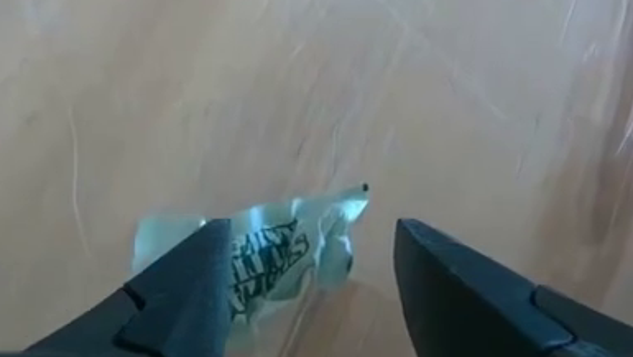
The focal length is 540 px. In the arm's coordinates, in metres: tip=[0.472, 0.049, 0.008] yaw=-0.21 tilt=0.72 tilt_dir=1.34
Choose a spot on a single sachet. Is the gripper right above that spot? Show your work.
Single sachet: pixel (278, 245)
Where the gripper would land: (320, 259)
Offset right in the image ≈ -0.010 m
Offset up in the image ≈ 0.003 m
Image right, in the arm's axes = (cos(yaw), sin(yaw)) = (cos(-0.21), sin(-0.21)) = (0.978, -0.208)
Image up, in the arm's axes = (-sin(yaw), cos(yaw)) = (0.208, 0.978)
Move = offset right × image right + offset up × image up = -0.010 × (0.978, -0.208) + 0.003 × (0.208, 0.978) = (-0.009, 0.005) m
Goal = tip + move = (0.472, 0.049) + (-0.009, 0.005) = (0.463, 0.054) m
Length of the move = √((-0.009)² + 0.005²) = 0.010 m
Lined up (within 0.02 m)? 0.010 < 0.02, so yes
